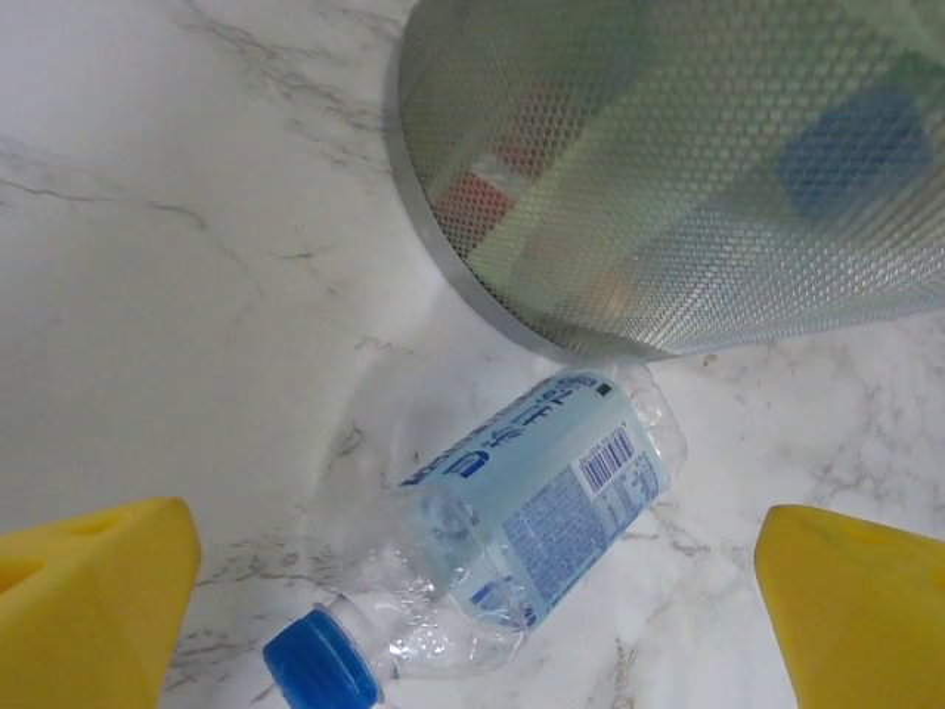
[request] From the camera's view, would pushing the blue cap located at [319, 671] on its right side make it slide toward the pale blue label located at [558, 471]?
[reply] no
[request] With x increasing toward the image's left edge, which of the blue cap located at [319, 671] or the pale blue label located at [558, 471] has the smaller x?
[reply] the pale blue label
